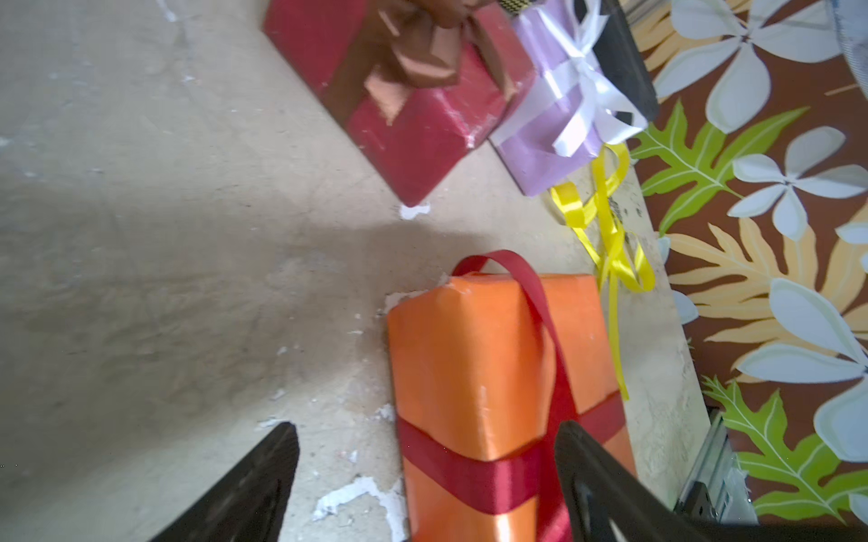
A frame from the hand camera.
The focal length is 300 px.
Looking at the tied white bow at [583, 84], you'd find the gripper off to the left in this shot.
To reach the tied brown bow at [422, 61], the tied white bow at [583, 84] would have to move horizontally in the image, toward the left.
the depth move for the tied brown bow at [422, 61] to reach the tied white bow at [583, 84], relative to the camera, is farther
